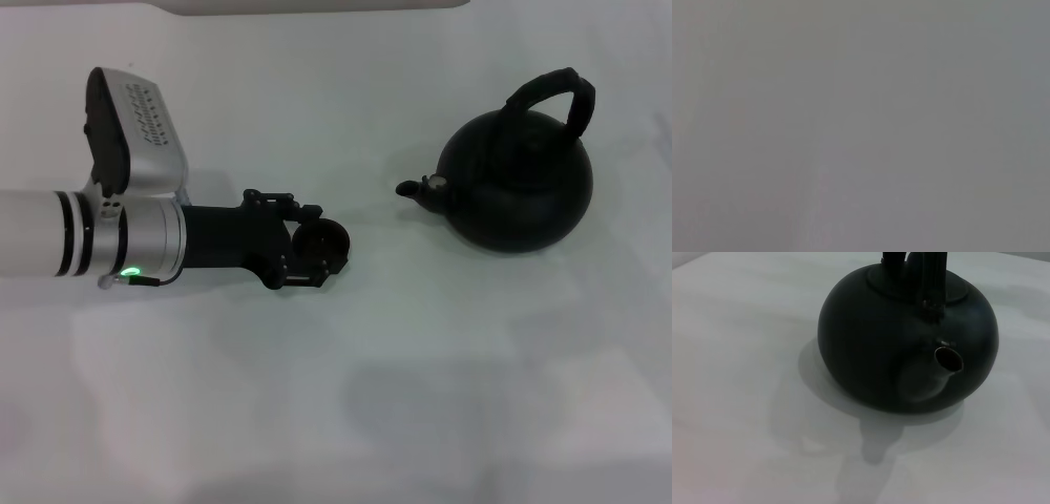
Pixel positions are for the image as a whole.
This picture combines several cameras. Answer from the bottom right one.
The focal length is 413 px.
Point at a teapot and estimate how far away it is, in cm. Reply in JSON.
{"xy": [887, 354], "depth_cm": 25.8}
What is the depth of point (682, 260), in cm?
51.9
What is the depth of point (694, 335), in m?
0.375
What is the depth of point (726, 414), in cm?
29.0
